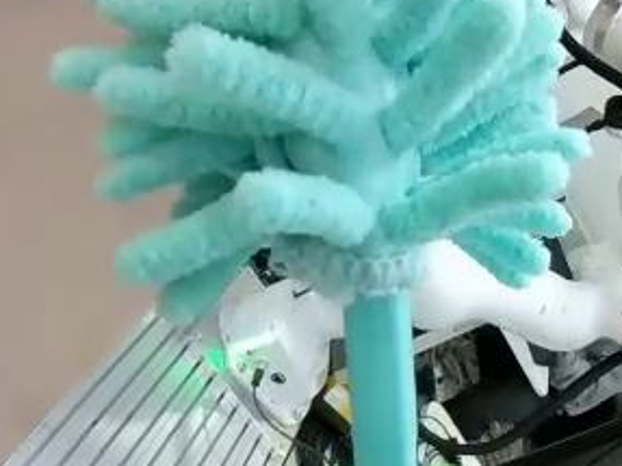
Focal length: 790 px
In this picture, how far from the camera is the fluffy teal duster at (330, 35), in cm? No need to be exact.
10 centimeters
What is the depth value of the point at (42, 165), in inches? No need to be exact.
32 inches
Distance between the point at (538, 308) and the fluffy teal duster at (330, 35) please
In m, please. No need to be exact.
1.04 meters
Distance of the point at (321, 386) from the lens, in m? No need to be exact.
1.26 meters
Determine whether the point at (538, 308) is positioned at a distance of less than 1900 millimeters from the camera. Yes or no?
yes
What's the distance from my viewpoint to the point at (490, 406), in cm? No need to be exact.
256 centimeters
